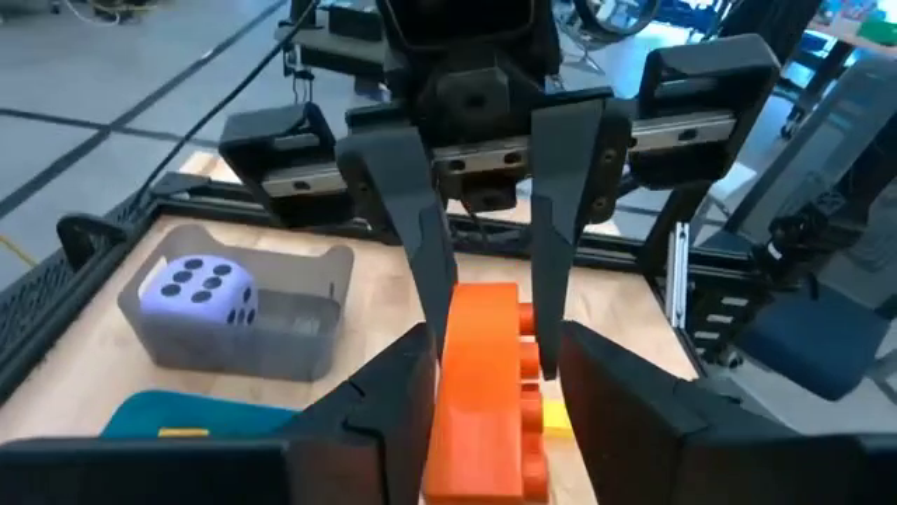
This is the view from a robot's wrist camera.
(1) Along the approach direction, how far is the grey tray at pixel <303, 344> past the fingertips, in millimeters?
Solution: 270 mm
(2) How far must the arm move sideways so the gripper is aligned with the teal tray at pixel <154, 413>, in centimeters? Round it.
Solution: 25 cm to the left
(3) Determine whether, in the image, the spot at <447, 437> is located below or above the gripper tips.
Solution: below
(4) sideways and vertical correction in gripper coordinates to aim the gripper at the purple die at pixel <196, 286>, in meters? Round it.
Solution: 0.25 m to the left / 0.11 m down
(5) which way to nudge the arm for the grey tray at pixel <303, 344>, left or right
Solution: left
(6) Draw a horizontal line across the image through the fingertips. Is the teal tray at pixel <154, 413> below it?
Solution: yes
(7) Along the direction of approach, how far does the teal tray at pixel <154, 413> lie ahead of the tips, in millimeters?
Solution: 197 mm
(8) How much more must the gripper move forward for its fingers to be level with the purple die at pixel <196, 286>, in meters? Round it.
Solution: 0.29 m
